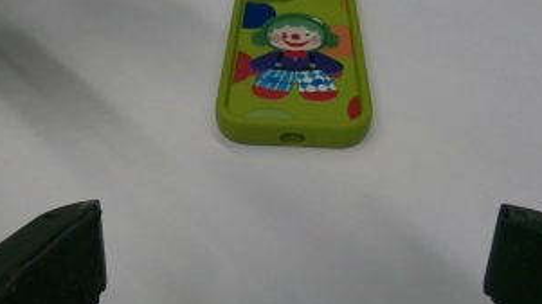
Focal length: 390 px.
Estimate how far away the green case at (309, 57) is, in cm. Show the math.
Physical size: about 7.3 cm
Edges: (225, 57), (362, 57)
Size in the image = 362 - 225 = 137 px
Distance = focal length * physical size / size in the image = 390 * 7.3 / 137 = 20.8 cm
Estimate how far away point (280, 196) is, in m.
0.171
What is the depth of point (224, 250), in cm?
15.7
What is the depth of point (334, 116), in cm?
18.4
